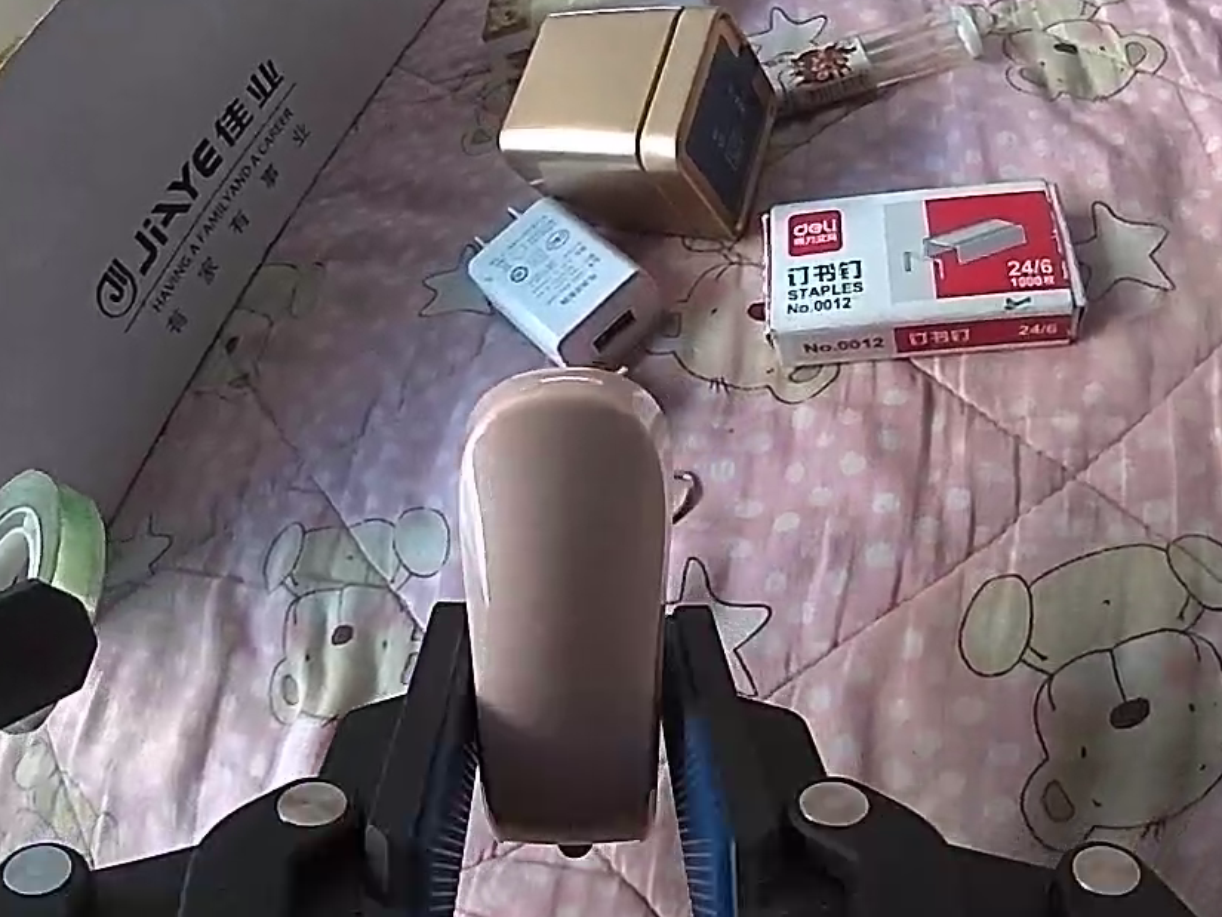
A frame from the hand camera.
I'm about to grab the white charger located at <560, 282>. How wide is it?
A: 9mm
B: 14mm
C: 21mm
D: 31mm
D
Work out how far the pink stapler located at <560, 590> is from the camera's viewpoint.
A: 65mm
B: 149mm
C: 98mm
C
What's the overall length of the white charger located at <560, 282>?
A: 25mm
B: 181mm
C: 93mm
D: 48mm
D
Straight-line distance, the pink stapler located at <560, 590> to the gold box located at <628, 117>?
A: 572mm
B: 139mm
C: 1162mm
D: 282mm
B
